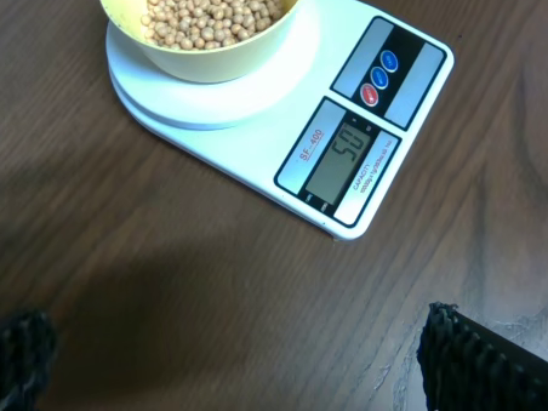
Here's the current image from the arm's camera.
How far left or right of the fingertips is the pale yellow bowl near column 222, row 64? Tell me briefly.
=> 0.9 cm to the left, more or less.
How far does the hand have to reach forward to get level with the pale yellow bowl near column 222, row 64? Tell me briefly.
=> Approx. 15.2 cm.
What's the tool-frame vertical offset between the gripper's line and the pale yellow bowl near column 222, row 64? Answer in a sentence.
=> Moving 4.1 cm up aligns it.
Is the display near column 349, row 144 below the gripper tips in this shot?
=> No.
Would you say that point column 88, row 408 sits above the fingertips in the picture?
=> No.
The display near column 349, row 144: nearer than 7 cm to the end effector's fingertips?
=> no
